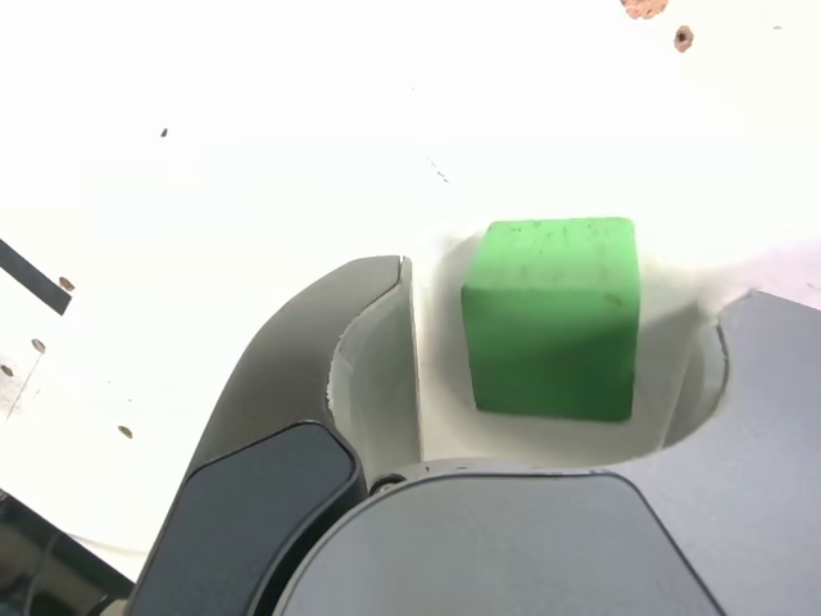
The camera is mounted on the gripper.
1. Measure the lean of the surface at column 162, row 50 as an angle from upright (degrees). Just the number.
90
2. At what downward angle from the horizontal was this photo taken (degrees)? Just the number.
52
